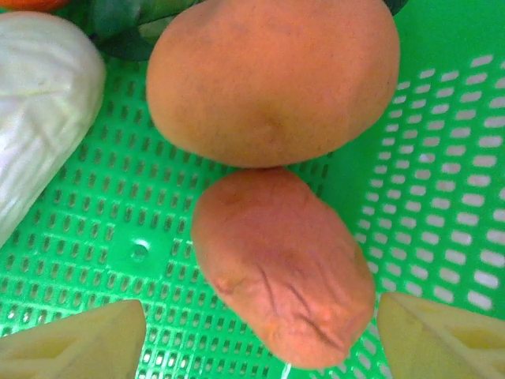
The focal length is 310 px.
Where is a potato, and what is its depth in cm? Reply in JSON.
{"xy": [278, 254], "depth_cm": 11.3}
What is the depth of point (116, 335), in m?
0.077
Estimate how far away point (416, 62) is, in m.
0.142
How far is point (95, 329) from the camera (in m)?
0.072
